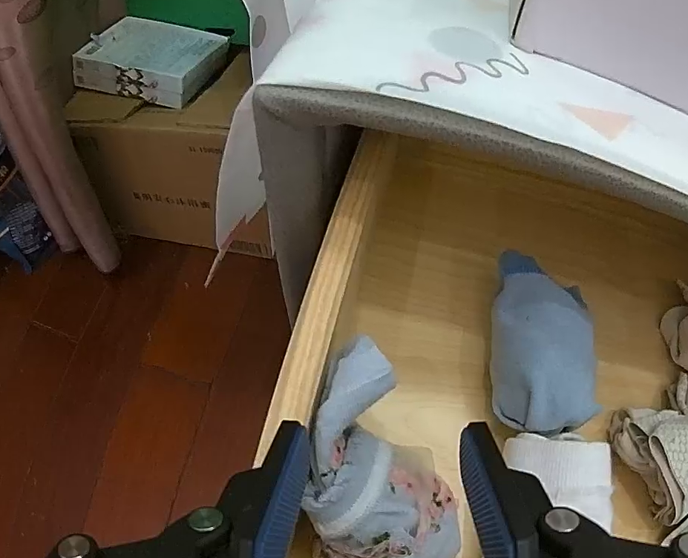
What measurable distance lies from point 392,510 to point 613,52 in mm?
222

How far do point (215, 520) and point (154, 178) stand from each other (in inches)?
21.57

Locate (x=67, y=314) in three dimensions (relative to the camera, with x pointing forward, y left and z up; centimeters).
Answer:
(61.1, 43.0, -4.7)

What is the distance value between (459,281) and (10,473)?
659 mm

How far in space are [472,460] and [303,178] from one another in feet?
0.473

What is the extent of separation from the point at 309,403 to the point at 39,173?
522mm

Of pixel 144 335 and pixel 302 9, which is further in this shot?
pixel 144 335

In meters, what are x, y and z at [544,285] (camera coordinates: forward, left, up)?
(0.224, -0.105, -0.003)

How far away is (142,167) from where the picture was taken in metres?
0.528

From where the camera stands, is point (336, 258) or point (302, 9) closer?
point (336, 258)

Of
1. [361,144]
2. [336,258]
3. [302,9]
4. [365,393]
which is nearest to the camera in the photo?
[365,393]

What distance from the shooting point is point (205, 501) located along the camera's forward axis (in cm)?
49.0

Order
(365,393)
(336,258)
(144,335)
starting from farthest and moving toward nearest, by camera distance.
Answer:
(144,335), (336,258), (365,393)

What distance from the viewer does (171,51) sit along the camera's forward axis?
0.505 metres

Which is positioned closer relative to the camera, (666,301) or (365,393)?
(365,393)

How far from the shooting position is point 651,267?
0.283m

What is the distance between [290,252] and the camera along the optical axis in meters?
0.245

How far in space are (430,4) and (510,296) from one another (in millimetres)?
156

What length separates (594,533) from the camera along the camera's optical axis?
6.1cm

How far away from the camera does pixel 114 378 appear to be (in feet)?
1.858

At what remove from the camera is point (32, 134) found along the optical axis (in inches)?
14.98

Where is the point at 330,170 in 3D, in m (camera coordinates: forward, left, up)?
(0.214, 0.007, 0.052)

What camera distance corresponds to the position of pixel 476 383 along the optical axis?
0.240 m
